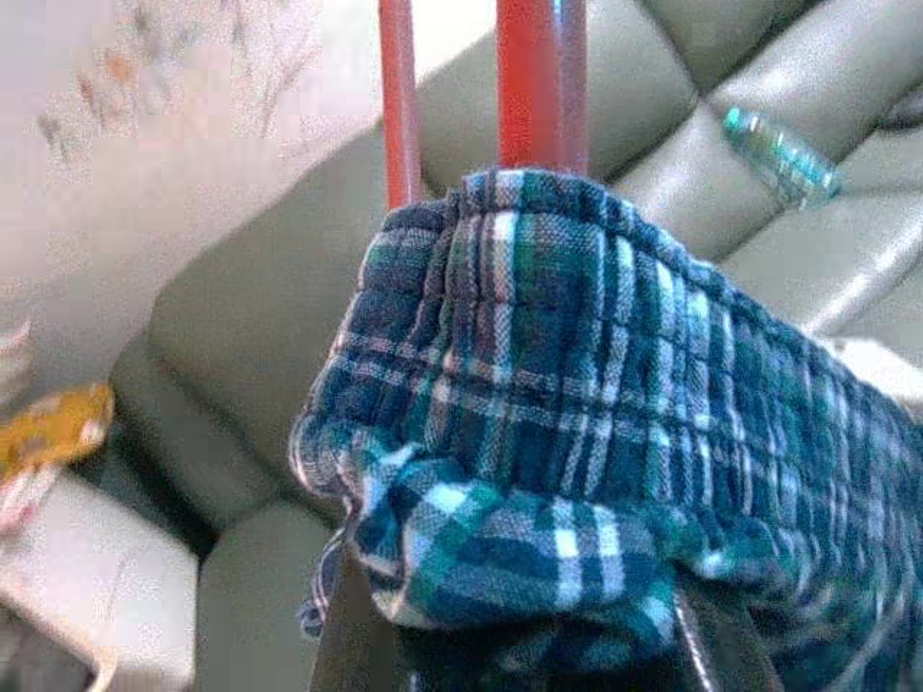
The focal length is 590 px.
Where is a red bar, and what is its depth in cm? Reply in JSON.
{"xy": [540, 32], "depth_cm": 6.9}
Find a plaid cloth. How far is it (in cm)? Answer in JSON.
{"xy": [553, 418], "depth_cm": 6.4}
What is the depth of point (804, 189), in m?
0.989
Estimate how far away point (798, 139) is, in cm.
101.5
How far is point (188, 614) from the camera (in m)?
0.833
